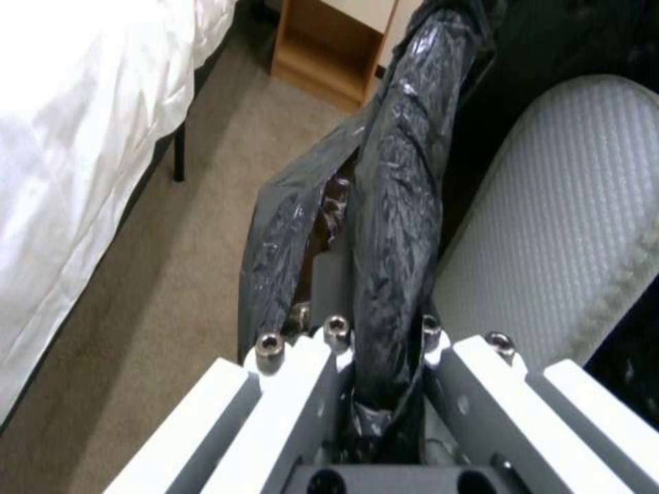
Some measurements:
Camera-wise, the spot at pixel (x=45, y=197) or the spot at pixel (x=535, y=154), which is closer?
Looks like the spot at pixel (x=535, y=154).
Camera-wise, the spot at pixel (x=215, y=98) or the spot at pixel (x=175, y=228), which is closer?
Looks like the spot at pixel (x=175, y=228).
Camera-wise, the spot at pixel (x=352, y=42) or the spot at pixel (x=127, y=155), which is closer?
Looks like the spot at pixel (x=127, y=155).
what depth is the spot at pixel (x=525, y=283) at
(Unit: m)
About 0.181m from the camera.
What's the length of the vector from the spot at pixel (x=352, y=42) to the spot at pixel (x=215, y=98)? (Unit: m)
Best guess: 0.666m.
